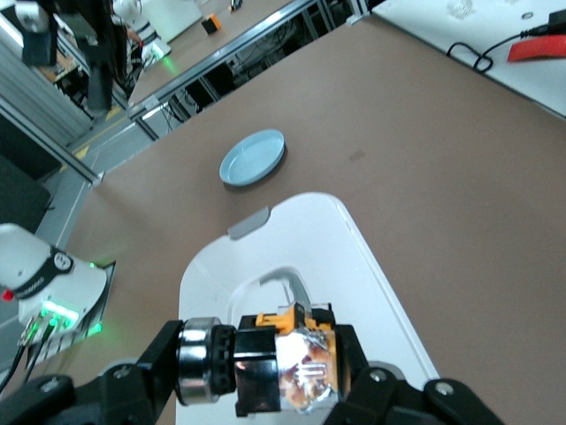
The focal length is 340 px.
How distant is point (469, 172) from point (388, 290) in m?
0.33

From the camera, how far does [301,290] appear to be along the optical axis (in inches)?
13.34

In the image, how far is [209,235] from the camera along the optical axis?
746mm

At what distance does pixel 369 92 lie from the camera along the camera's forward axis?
31.82 inches

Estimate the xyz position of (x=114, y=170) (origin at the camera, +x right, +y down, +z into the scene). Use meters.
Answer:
(-0.647, -0.165, 1.290)

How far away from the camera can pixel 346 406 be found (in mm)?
91

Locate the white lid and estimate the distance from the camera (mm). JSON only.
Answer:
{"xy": [309, 240], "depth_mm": 375}

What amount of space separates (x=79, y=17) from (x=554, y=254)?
63.0 cm

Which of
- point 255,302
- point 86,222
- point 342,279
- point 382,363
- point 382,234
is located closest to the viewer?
point 382,363

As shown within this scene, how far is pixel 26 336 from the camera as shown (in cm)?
73.3

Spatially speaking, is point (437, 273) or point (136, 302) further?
point (136, 302)

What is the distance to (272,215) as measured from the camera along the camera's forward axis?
0.43m

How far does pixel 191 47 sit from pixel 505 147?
193.7 centimetres

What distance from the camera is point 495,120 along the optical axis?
1.880 feet

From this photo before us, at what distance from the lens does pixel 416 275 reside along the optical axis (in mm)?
465

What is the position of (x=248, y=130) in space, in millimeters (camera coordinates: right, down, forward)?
(-106, -238, 978)

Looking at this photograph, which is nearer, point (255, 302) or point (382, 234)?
point (255, 302)

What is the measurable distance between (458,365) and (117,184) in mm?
1152

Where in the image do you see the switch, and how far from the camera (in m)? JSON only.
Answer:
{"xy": [285, 359], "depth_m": 0.130}
